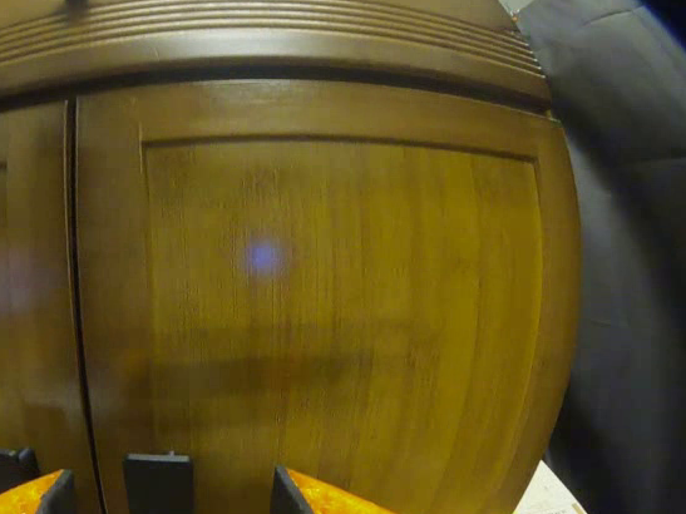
Comparing how far the point at (117, 395) and the point at (488, 344) are from the camera, the farther is the point at (488, 344).
The point at (364, 346) sits 0.183 meters from the camera.
The estimated depth of the point at (38, 277) from the camera is 0.140 meters.
The z-distance from the camera to the point at (419, 252) is 0.190 meters.
The point at (391, 54) has a depth from the camera of 0.192 meters.
In this image, the depth of the point at (336, 326) is roughly 0.179 meters.
